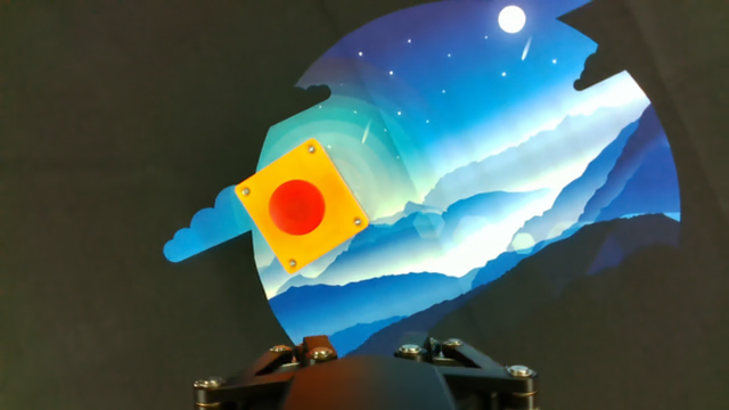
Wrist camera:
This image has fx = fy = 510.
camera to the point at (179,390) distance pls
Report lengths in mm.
That's 442 mm.
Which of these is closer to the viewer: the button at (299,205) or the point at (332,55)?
The button at (299,205), I think.
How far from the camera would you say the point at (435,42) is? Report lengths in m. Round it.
It's roughly 0.42 m from the lens.
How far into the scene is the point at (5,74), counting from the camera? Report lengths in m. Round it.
It's roughly 0.44 m from the lens.
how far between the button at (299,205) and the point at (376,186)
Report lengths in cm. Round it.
About 10 cm, straight-line.
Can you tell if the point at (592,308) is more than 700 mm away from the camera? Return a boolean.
False
